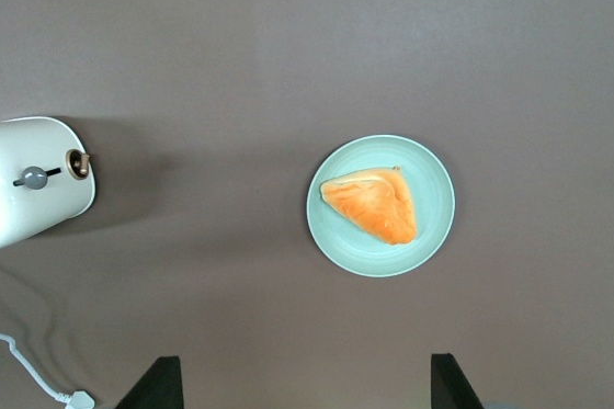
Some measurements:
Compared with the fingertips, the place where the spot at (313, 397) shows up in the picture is lower.
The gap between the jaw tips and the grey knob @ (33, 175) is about 41.6 centimeters.
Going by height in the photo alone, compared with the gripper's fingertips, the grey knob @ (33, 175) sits higher.
